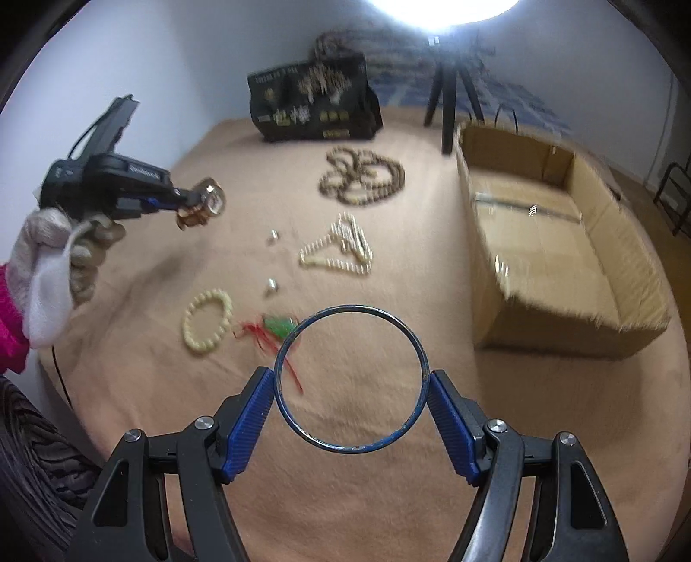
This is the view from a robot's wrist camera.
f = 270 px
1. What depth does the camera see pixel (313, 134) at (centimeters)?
It's roughly 38.3 cm from the lens.
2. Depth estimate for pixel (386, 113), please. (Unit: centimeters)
The camera is 43.9 cm from pixel (386, 113).
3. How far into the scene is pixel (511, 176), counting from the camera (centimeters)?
Maybe 26.1 cm.
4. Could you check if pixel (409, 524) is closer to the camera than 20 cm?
yes
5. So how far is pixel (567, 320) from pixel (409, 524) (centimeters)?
roughly 14.2 cm
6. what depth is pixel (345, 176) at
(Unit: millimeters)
Pixel (345, 176) sits about 299 mm away.
